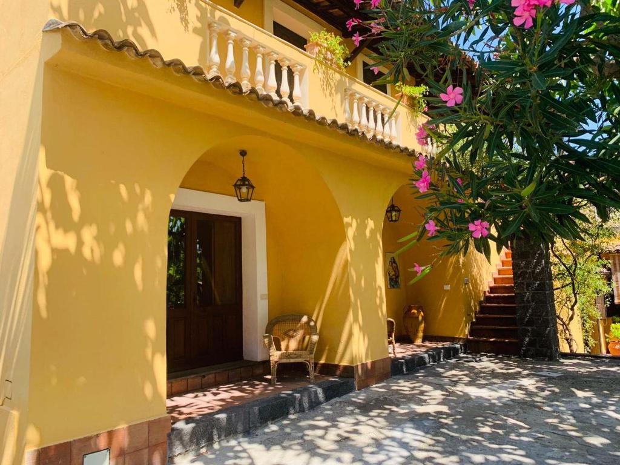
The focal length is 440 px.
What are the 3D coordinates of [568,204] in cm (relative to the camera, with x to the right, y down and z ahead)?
(162, -18, 279)

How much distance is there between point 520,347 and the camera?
392 inches

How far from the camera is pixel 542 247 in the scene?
996 centimetres

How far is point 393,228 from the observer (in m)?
11.6

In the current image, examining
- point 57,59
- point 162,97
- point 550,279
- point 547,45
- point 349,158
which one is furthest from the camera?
point 550,279

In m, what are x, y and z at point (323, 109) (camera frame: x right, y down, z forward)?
(0.20, -1.85, 6.67)

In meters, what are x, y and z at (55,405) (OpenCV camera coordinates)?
(-2.13, 1.45, 3.72)

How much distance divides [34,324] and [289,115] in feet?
11.8

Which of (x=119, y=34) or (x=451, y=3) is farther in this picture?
(x=119, y=34)

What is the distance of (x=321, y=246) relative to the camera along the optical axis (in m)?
7.37

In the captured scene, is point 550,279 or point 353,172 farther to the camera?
point 550,279

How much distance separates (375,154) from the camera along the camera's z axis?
7227 mm

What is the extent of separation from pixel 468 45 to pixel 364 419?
4432 mm

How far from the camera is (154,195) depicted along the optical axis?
465cm

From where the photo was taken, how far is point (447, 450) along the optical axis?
457 cm

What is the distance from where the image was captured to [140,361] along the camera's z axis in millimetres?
4352

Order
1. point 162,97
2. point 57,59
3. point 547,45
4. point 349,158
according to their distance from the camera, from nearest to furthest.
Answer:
point 547,45 < point 57,59 < point 162,97 < point 349,158

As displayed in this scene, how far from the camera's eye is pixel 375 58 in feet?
12.3

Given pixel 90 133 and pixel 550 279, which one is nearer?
pixel 90 133

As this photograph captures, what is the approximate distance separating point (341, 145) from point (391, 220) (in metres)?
4.19

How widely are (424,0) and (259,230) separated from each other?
4.84 metres

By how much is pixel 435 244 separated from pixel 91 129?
347 inches

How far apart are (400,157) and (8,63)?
5574 millimetres
